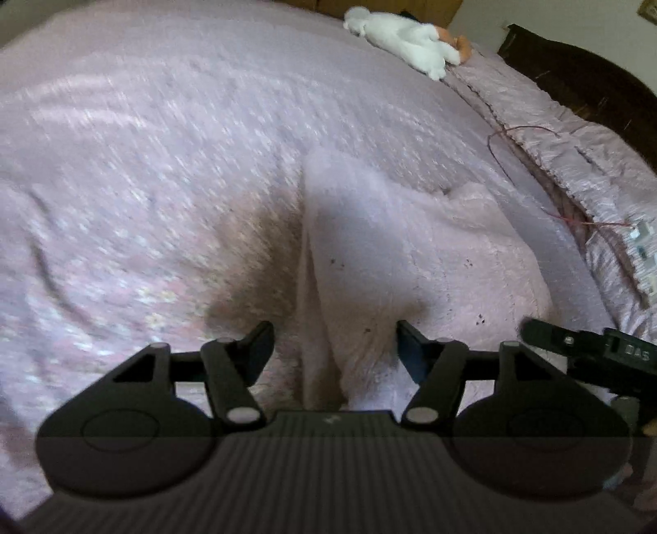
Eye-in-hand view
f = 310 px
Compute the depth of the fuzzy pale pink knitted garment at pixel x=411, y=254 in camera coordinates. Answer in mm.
approx. 199 mm
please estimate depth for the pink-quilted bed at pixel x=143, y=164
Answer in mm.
approx. 214 mm
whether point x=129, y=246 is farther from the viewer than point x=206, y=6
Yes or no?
no
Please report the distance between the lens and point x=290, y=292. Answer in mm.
approx. 199 mm
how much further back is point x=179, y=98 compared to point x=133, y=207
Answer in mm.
approx. 100 mm
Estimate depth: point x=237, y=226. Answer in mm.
approx. 214 mm
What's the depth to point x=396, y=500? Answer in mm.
approx. 37 mm
